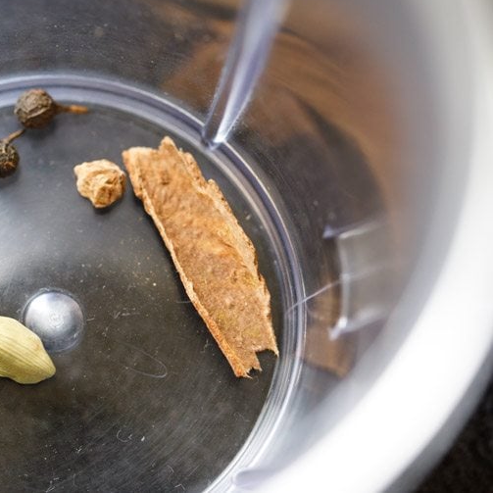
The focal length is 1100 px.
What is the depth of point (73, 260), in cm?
13.5
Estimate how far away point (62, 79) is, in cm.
14.3
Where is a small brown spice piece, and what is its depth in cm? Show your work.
Location: (207, 251)
Endpoints: (146, 147), (260, 369)
Size in pixels = sqrt((260 - 146)^2 + (369 - 147)^2) = 250 px
Actual size ≈ 3.0 cm
Distance = focal length * actual size / size in pixels = 1100 * 3.0 / 250 = 13.2 cm
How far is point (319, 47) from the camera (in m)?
0.120
